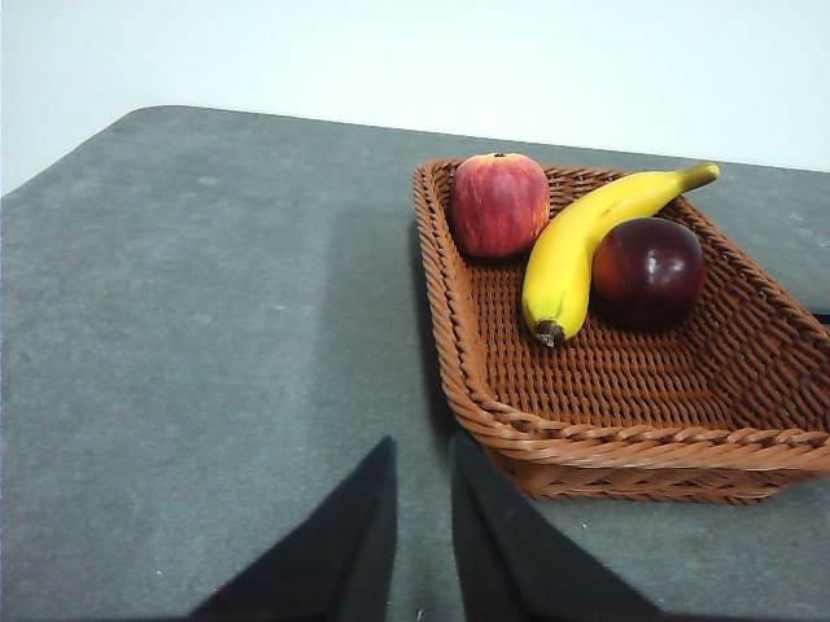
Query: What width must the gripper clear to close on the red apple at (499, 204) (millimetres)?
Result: around 66 millimetres
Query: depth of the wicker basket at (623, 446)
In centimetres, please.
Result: around 20.7 centimetres
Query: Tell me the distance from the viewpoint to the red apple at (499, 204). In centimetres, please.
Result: around 37.8 centimetres
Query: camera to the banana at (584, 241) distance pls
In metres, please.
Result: around 0.368 metres
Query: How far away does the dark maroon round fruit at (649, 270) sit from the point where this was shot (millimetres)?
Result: around 334 millimetres
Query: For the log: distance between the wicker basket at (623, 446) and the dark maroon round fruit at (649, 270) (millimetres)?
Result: around 157 millimetres
